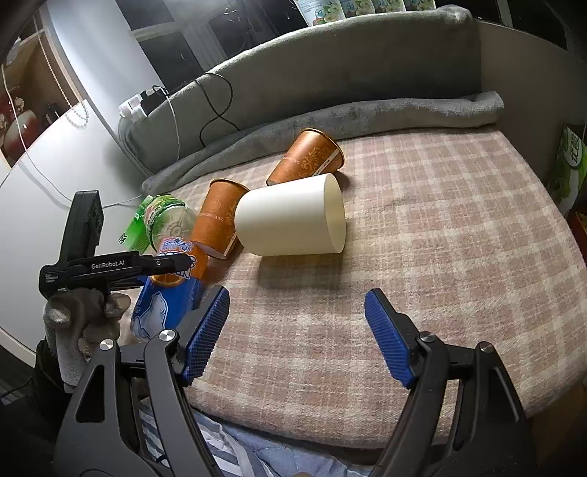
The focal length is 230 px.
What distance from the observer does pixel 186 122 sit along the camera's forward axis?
403mm

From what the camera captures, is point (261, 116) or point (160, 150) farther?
point (160, 150)

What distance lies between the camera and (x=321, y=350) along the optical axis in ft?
0.526

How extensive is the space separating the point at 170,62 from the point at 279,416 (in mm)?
1210

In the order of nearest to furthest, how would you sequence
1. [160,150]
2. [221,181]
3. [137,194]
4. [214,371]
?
1. [214,371]
2. [221,181]
3. [160,150]
4. [137,194]

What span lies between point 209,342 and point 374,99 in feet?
1.287

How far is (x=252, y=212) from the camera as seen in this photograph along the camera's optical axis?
0.200 metres

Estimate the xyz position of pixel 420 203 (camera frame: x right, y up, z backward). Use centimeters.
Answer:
(13.2, 3.0, -21.1)

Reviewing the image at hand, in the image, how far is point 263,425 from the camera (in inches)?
5.19

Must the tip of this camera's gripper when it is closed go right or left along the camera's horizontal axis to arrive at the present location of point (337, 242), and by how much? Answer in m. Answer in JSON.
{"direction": "right", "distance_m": 0.035}

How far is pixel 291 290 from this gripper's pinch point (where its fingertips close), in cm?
7.9

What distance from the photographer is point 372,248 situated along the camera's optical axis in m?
0.201

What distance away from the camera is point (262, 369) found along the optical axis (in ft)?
0.543

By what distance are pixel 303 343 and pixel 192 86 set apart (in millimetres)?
461

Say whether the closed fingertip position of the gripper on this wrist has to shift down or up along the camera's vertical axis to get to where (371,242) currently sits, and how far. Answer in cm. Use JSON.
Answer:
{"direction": "up", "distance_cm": 2.6}

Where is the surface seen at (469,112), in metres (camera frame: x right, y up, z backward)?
(0.260, 0.178, -0.224)

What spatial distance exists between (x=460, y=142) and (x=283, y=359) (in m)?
0.348

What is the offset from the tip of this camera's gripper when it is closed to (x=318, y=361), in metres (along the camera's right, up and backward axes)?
(0.018, -0.065, -0.025)

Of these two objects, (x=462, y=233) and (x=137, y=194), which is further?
(x=137, y=194)

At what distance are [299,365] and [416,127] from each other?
0.353 m

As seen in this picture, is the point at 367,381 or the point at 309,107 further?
the point at 309,107

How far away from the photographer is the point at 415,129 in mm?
291

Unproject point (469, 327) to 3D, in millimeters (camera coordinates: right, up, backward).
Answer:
(131, -72, -120)

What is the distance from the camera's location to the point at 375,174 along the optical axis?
0.265 m

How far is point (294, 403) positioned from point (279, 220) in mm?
151

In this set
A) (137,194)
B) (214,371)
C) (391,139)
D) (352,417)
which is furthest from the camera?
(137,194)

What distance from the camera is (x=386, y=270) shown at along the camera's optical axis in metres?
0.181
